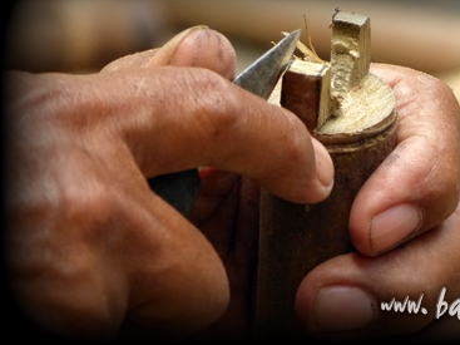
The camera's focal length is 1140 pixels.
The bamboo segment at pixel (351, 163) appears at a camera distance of 297 mm.
